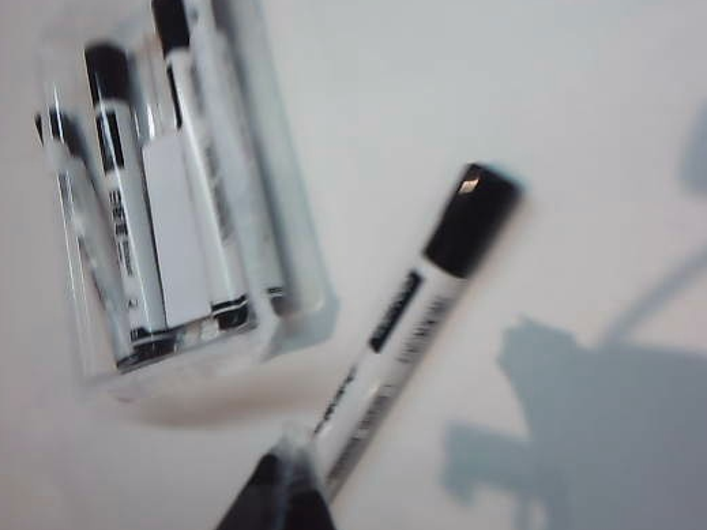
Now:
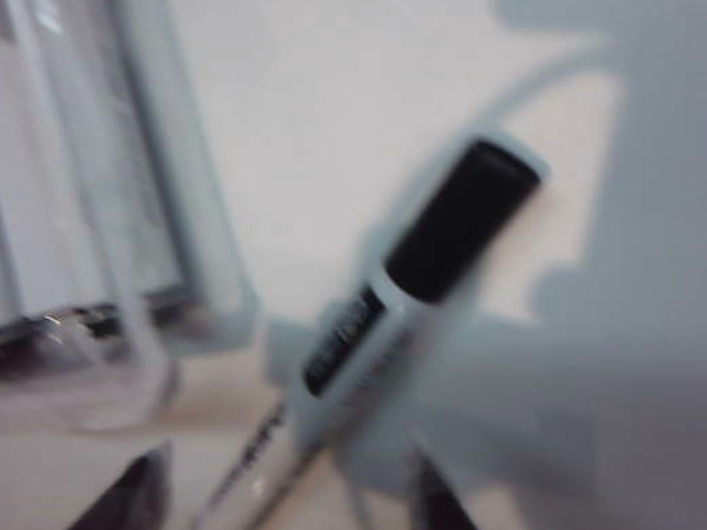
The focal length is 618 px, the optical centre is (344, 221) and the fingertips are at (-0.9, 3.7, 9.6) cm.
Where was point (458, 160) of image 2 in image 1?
[464, 175]
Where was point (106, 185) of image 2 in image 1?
[243, 202]
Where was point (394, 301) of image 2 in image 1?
[429, 274]
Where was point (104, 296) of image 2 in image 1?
[233, 293]
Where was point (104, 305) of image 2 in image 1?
[234, 299]
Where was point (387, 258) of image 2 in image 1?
[423, 248]
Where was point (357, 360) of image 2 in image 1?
[405, 320]
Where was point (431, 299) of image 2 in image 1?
[454, 273]
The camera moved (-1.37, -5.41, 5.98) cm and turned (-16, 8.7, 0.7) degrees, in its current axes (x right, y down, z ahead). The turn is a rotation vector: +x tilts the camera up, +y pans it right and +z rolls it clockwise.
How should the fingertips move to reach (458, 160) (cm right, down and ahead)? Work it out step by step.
In image 1: (464, 175)
Lens distortion: small
Without the rotation = (464, 175) rotated by (16, -8.7, -0.7) degrees = (371, -6)
Shift in y = -6 − 160 = -166 px
Pixels from centre = -6 − 221 = -227 px
Depth = (focal length × move down − pixels from centre × move ahead) ÷ shift = (618 × (-5.41) − (-227) × 5.98) ÷ (-166) = (-3343.38 − (-1357.46)) ÷ (-166) = -1985.92 ÷ (-166) = 12.0 cm
Right of the camera = (x − centre x) × depth ÷ focal length = (458 − 344) × 12.0 ÷ 618 = 2.2 cm
Down from the camera = (y − centre y) × depth ÷ focal length = (160 − 221) × 12.0 ÷ 618 = -1.2 cm
From the fingertips = (right, down, depth) − fingertips = (2.2, -1.2, 12.0) − (-0.9, 3.7, 9.6) = (3.1, -4.9, 2.4) cm
Between the fingers? no
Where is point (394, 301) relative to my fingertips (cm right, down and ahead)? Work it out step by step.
In image 1: (429, 274)
Lens distortion: small
Without the rotation = (429, 274) rotated by (16, -8.7, -0.7) degrees = (334, 99)
Shift in y = 99 − 301 = -202 px
Pixels from centre = 99 − 221 = -122 px
Depth = (focal length × move down − pixels from centre × move ahead) ÷ shift = (618 × (-5.41) − (-122) × 5.98) ÷ (-202) = (-3343.38 − (-729.56)) ÷ (-202) = -2613.82 ÷ (-202) = 12.9 cm
Right of the camera = (x − centre x) × depth ÷ focal length = (394 − 344) × 12.9 ÷ 618 = 1.0 cm
Down from the camera = (y − centre y) × depth ÷ focal length = (301 − 221) × 12.9 ÷ 618 = 1.7 cm
From the fingertips = (right, down, depth) − fingertips = (1.0, 1.7, 12.9) − (-0.9, 3.7, 9.6) = (1.9, -2.0, 3.3) cm
Between the fingers? no
